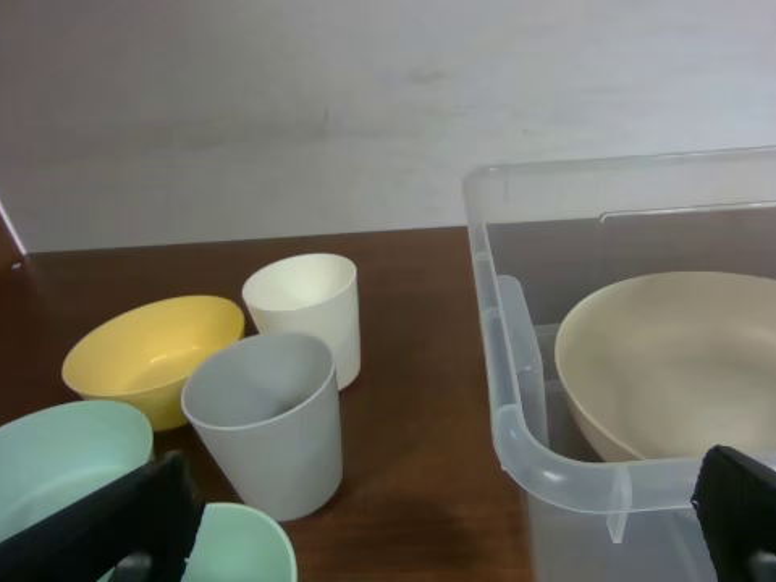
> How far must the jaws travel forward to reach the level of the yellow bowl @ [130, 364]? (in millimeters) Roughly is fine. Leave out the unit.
261
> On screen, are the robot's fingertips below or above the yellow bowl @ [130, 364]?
below
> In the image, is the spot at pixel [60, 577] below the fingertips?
yes
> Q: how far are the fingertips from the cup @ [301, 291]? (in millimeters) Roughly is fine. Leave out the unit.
304
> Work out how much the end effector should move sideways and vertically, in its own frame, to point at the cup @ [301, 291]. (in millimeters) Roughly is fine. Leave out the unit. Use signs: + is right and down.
-109, 94
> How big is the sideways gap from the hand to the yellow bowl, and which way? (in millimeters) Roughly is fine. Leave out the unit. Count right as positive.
-247
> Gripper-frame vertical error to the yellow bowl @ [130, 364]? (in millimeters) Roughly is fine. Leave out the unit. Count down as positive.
152
